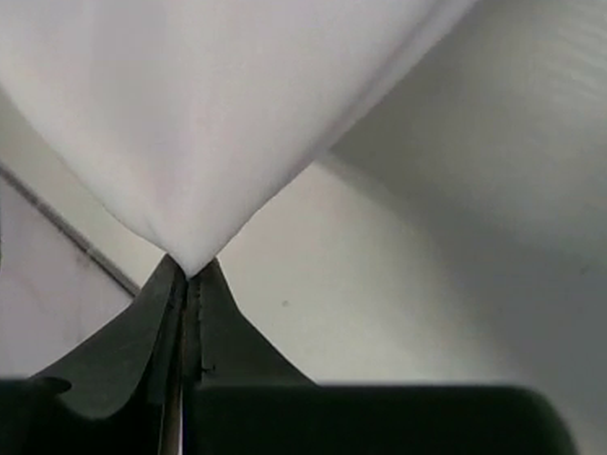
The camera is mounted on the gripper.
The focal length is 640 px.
1. Now determine: the spot at pixel [26, 137] or the spot at pixel [453, 208], which is farther from the camera? Use a full sentence.
Given the spot at pixel [26, 137] and the spot at pixel [453, 208], the farther one from the lens is the spot at pixel [26, 137].
2. How far do you reckon the spot at pixel [453, 208] is from the spot at pixel [17, 363]? Round it. Reply in plain English.
Straight-line distance, the spot at pixel [453, 208] to the spot at pixel [17, 363]: 18 in.
3. Given 7 in, is the spot at pixel [498, 303] nearer the camera than that? Answer yes or no.
no
4. Judging from the image, how far is the spot at pixel [26, 137] from the spot at pixel [498, 303]? Round it. Use a full sentence.
A straight line from the spot at pixel [26, 137] to the spot at pixel [498, 303] would be 11 in long.
5. I want to know how far the spot at pixel [17, 363] is from the camera. Round it. Use a full sentence.
From the lens, the spot at pixel [17, 363] is about 21 in away.
6. Estimate the distance from the camera to the spot at pixel [505, 112]. Round it. Use a full sentence.
The camera is separated from the spot at pixel [505, 112] by 8 in.
7. What is the depth value of the spot at pixel [249, 21]? Round it. Use a full sentence.
The distance from the camera to the spot at pixel [249, 21] comes out to 7 in.
8. Give the depth of the spot at pixel [581, 408] relative to the camera. Round it. Use a full sentence.
Relative to the camera, the spot at pixel [581, 408] sits at a depth of 9 in.
